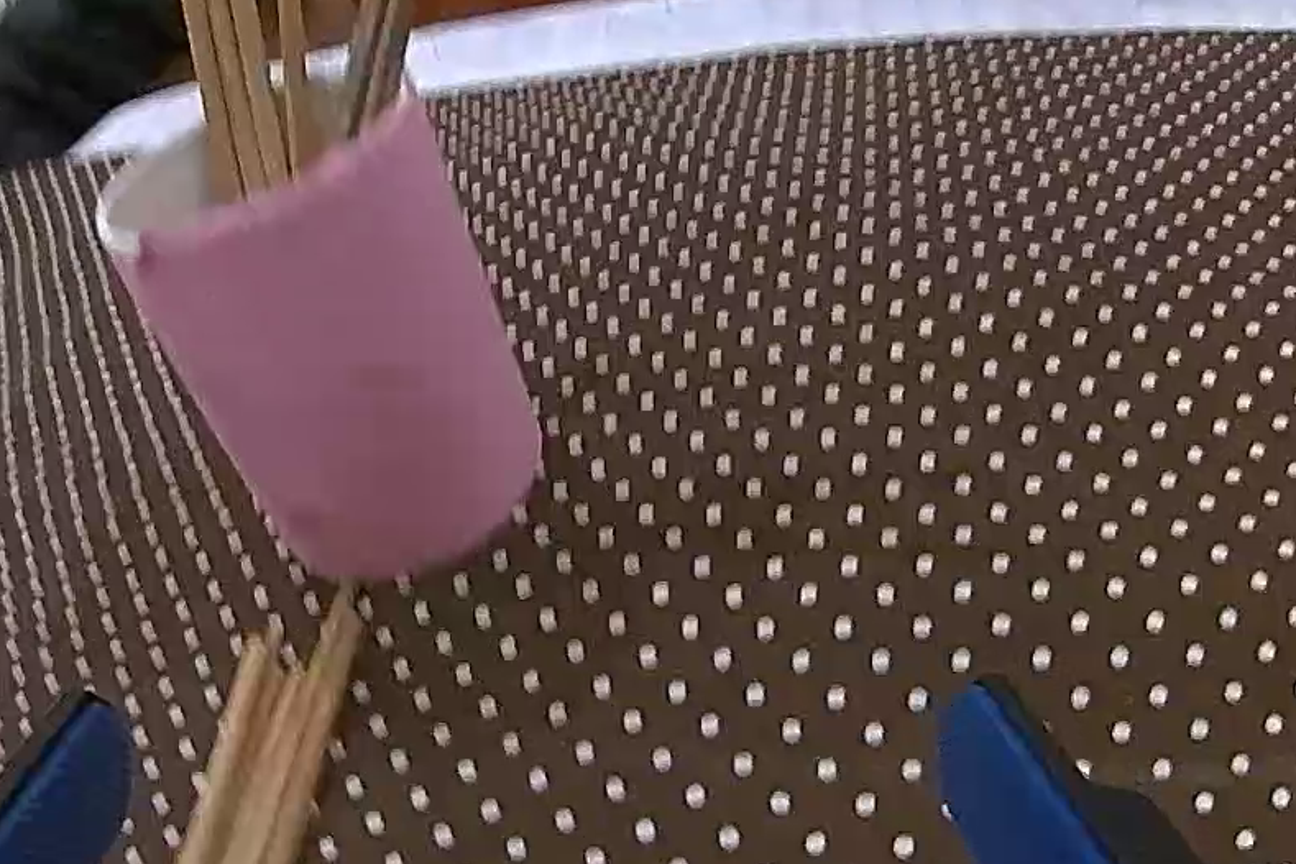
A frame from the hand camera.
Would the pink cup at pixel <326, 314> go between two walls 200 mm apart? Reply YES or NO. YES
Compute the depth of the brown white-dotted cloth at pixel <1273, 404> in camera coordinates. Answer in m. 0.211 m
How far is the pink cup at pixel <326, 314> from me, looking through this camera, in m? 0.214 m
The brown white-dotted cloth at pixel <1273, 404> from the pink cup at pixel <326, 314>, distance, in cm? 23.6 cm
